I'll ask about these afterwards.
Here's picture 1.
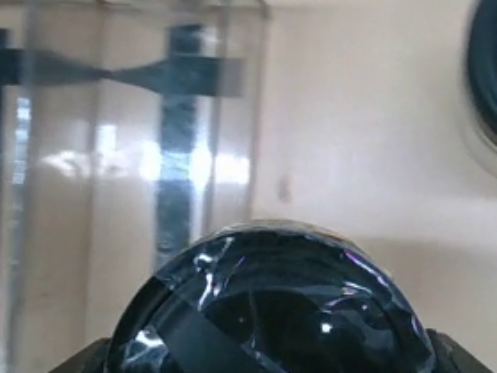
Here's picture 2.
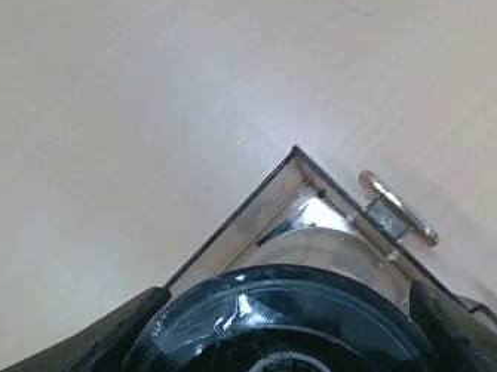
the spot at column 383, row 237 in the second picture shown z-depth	9.4 inches
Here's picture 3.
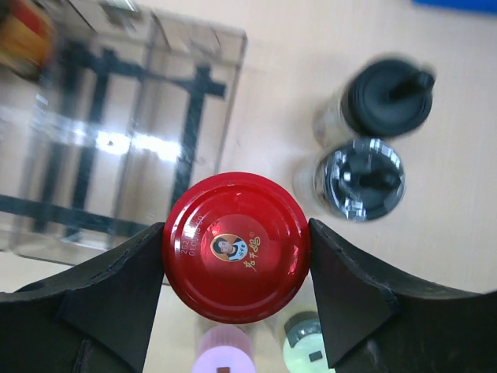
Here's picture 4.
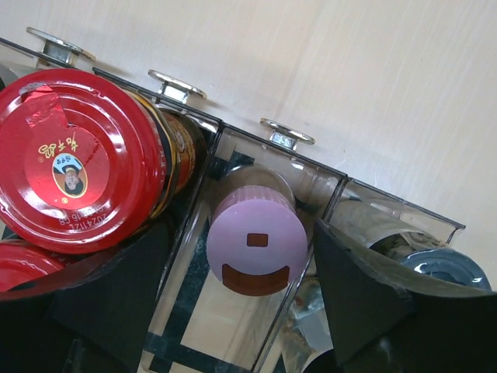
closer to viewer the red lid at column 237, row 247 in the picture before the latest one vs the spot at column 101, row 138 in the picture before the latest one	the red lid at column 237, row 247 in the picture before the latest one
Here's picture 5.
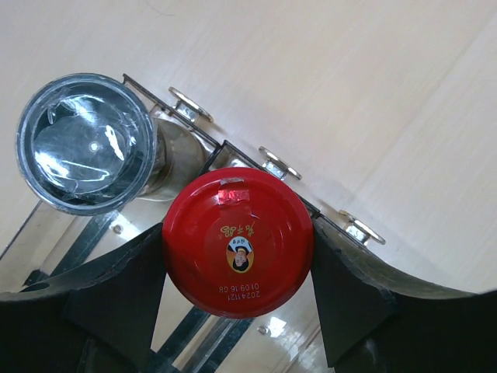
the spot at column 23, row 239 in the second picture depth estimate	11.0 inches
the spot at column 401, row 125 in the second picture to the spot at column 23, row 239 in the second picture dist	7.1 inches
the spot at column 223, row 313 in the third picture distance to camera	5.1 inches
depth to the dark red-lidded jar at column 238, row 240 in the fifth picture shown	5.1 inches
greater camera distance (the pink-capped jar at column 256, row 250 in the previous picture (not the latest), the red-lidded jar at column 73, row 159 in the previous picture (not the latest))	the pink-capped jar
